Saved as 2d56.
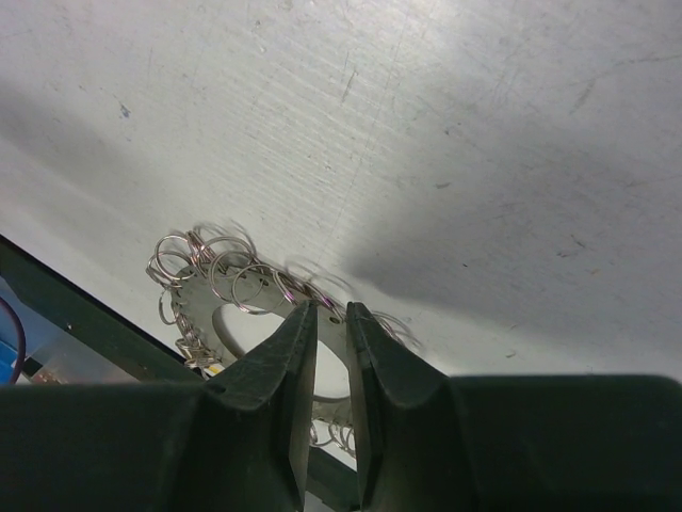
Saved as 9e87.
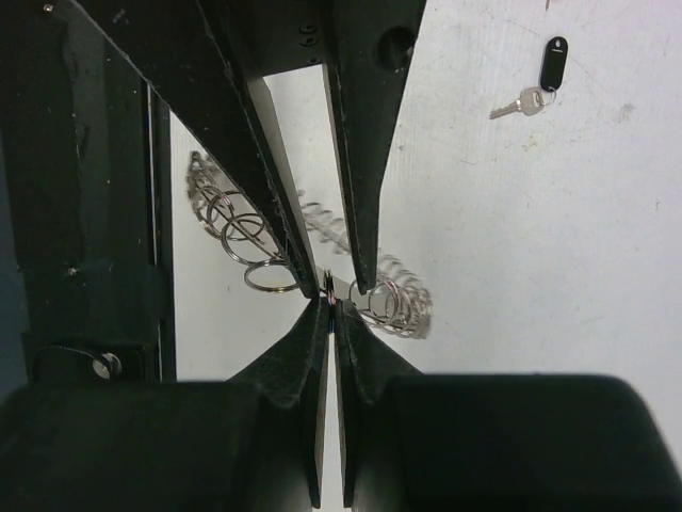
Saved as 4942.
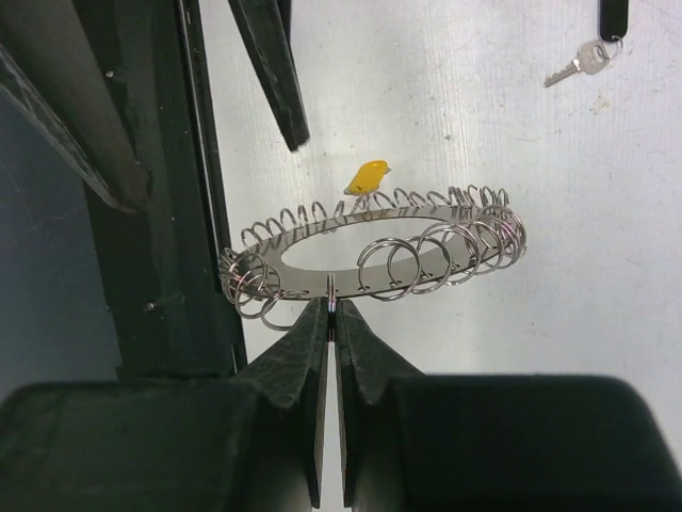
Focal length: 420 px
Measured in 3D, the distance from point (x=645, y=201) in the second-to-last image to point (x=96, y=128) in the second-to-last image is 55.0 centimetres.
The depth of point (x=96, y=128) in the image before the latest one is 39.4 centimetres.
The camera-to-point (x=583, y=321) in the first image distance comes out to 12.3 centimetres.
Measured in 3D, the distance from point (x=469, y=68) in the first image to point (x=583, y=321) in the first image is 8.1 centimetres.
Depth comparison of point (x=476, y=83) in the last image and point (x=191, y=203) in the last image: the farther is point (x=191, y=203) in the last image.
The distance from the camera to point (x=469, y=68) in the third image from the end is 9.1 centimetres.
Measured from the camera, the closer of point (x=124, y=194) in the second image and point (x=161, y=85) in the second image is point (x=161, y=85) in the second image.
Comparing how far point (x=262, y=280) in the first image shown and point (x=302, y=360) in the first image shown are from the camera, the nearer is point (x=302, y=360) in the first image shown.
